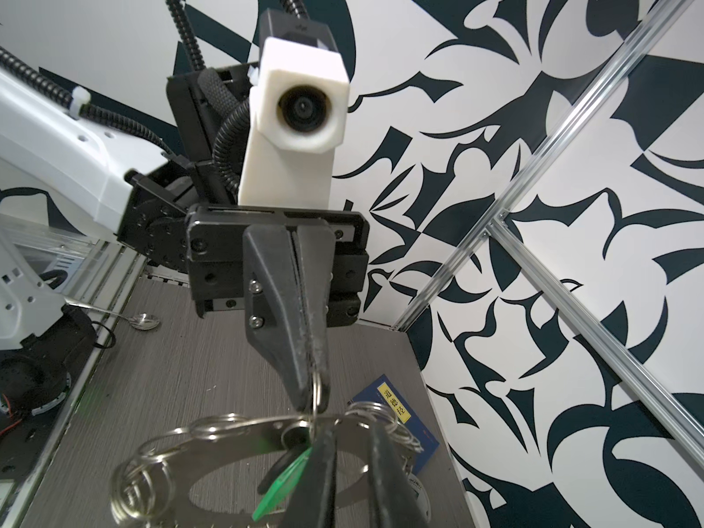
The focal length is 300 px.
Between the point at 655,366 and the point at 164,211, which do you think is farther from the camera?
the point at 655,366

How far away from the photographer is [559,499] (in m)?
0.517

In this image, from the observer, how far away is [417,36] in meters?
0.514

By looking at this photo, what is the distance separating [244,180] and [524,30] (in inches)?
25.39

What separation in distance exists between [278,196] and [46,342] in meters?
0.370

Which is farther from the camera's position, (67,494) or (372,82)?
(372,82)

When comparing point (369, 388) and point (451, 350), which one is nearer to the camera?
point (369, 388)

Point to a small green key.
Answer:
(284, 484)

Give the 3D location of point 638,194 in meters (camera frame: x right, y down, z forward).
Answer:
(0.512, -0.116, 0.525)

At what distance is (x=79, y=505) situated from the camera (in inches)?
14.11

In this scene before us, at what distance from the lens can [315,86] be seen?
0.110 m

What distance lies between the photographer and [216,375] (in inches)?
21.62

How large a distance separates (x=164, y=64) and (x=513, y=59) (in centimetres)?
61.7

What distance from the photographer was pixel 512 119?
639 mm

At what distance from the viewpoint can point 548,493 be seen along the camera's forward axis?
0.534m

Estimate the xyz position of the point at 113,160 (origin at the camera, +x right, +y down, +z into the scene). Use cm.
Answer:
(-17.3, -7.0, 21.7)

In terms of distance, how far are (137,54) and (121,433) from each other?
0.534m

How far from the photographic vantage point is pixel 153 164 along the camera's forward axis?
23.5cm
